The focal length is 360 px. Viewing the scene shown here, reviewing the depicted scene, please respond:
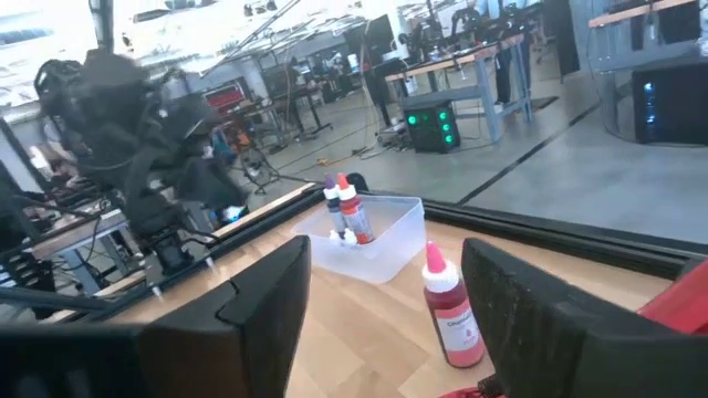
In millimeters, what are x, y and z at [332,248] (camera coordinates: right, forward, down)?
(-29, 495, 71)

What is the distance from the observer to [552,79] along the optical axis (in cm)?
407.8

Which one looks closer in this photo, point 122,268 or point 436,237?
point 436,237

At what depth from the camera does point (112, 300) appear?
26.37 inches

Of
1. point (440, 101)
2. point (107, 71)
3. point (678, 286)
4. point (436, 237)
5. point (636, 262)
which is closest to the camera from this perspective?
point (678, 286)

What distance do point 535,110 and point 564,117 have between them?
487 mm

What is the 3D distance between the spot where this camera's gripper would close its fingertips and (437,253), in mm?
189

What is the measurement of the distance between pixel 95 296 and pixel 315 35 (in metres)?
4.603

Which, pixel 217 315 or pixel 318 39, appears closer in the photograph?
pixel 217 315

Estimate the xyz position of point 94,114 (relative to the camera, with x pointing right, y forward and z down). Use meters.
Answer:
(-0.313, 0.430, -0.100)

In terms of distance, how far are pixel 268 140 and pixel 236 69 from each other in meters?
0.997

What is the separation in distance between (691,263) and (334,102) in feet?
15.847

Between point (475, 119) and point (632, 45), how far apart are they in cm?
139.0

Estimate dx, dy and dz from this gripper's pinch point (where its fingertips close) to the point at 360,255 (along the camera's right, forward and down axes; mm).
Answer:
(-2, 340, 56)

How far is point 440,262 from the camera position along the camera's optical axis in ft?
0.943

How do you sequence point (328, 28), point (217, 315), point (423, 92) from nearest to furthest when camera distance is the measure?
point (217, 315) < point (423, 92) < point (328, 28)

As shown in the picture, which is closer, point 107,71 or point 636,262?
point 636,262

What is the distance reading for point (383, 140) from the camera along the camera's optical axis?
4.529 m

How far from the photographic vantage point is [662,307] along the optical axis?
0.125 metres

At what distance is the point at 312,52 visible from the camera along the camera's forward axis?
15.460ft

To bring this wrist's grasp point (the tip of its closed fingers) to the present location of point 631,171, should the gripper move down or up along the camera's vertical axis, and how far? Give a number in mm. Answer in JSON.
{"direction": "up", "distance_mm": 171}

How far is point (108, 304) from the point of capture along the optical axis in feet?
2.158

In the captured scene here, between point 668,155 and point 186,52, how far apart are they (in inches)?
191.91

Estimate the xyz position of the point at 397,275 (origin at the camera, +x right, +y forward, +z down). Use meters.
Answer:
(0.059, 0.473, 0.104)

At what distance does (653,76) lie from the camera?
7.995 ft

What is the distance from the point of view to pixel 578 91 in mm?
3876

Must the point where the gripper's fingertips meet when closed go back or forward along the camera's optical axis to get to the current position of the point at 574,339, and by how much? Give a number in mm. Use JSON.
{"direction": "back", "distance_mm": 49}
